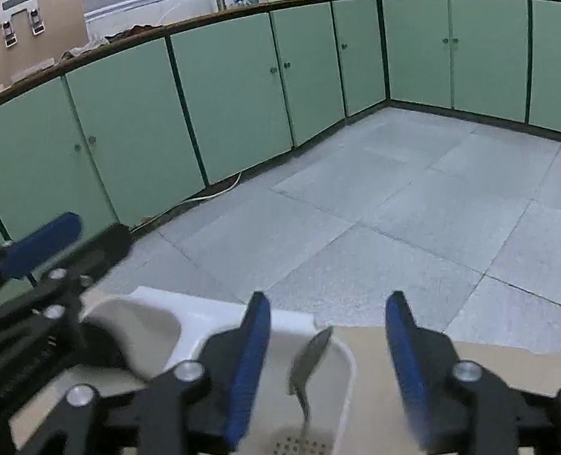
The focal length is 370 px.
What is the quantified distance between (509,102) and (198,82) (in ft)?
5.148

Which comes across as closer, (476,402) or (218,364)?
(476,402)

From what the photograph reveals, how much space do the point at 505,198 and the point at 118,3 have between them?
79.00 inches

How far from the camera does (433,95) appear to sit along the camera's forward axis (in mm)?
1988

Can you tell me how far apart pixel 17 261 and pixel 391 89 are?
2389 millimetres

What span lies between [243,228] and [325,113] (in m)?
0.883

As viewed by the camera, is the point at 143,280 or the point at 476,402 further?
the point at 143,280

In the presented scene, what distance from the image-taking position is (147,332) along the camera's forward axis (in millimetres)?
193

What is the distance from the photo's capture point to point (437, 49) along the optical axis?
179.4cm

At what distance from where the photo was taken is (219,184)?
5.551 feet

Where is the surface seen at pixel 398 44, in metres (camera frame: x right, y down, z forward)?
(0.689, -1.113, 1.972)

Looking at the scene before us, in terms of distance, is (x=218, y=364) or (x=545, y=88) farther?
(x=545, y=88)

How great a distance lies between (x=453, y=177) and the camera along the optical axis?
4.626 feet

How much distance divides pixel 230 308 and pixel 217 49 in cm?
147.3

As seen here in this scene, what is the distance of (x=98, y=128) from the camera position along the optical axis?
1.228m

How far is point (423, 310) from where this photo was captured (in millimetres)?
910

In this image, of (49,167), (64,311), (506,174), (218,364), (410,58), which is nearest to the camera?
(218,364)

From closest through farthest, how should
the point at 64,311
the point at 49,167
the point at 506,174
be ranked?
the point at 64,311 → the point at 49,167 → the point at 506,174

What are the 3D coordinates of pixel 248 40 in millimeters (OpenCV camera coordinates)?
(-160, -810, 1466)

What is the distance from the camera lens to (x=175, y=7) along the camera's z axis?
1.694 metres

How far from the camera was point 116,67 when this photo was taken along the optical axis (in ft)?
3.885

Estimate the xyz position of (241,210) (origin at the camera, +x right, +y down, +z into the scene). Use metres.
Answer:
(-0.161, -0.070, 1.522)

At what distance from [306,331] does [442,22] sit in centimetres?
209.8
